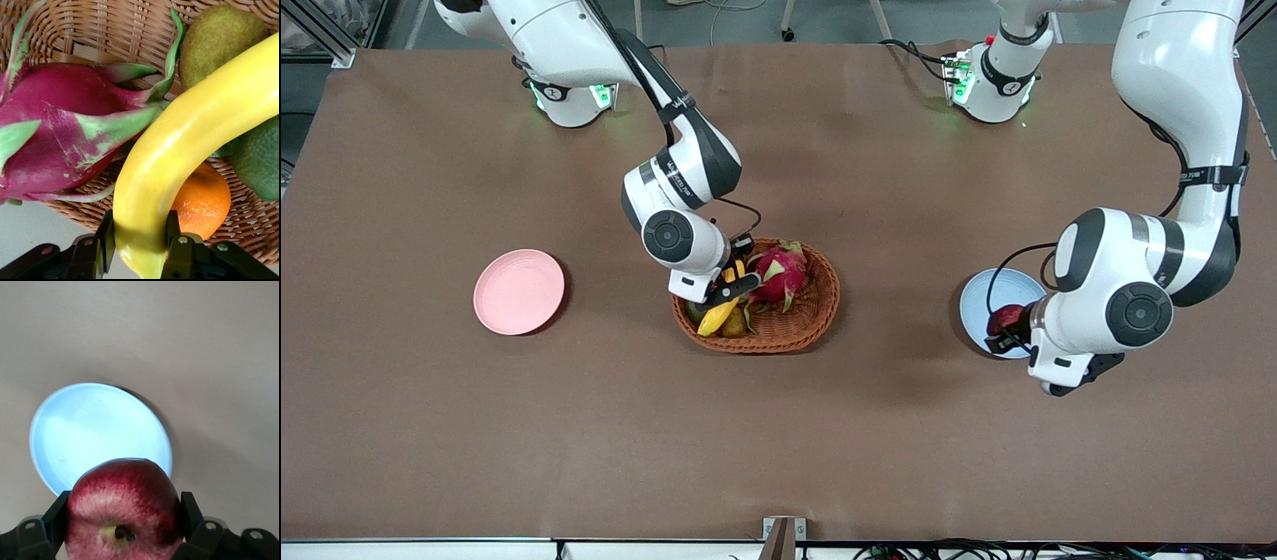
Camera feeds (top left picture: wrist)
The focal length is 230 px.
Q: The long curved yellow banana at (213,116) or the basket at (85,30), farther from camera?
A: the basket
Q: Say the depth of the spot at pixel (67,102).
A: 144 mm
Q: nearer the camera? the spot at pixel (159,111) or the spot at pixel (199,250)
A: the spot at pixel (199,250)
